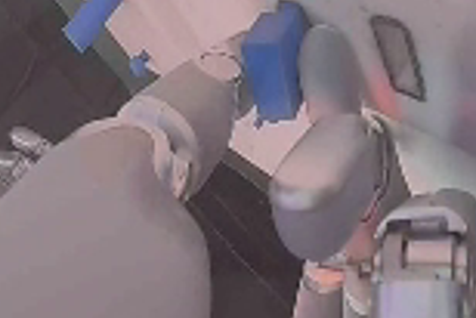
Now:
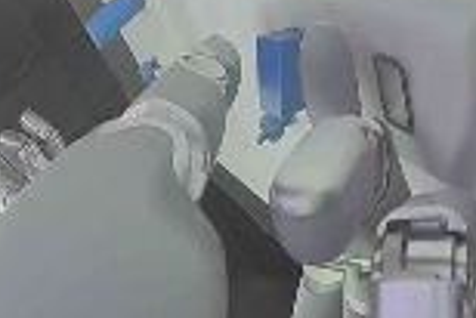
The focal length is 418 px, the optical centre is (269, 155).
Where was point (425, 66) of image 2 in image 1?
[432, 22]
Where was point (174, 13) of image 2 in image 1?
[156, 2]
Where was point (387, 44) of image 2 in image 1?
[387, 3]
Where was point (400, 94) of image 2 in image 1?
[406, 57]
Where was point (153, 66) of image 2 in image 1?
[143, 59]
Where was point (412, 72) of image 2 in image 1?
[418, 32]
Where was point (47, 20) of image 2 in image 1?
[41, 26]
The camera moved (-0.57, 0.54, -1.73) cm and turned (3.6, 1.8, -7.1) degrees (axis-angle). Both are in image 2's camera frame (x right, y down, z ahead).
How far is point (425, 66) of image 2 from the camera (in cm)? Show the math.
Same point in image 1: (432, 22)
Lens distortion: too large to triangulate
Depth by eye: about 10.5 cm
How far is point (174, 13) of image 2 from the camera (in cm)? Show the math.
Same point in image 1: (156, 2)
Lens distortion: too large to triangulate
Depth by eye: about 23.5 cm
